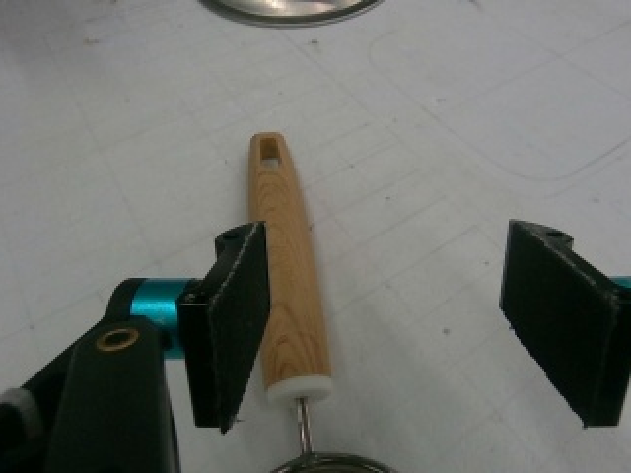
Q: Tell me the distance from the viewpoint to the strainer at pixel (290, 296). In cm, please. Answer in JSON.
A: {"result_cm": 14.8}
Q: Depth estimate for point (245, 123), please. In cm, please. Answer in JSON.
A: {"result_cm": 22.2}
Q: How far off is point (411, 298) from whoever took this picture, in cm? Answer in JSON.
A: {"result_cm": 16.0}
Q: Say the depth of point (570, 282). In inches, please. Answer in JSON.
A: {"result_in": 2.9}
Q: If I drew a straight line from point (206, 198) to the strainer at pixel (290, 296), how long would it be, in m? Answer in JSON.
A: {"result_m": 0.072}
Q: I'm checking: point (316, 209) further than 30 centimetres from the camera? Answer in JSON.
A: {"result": false}
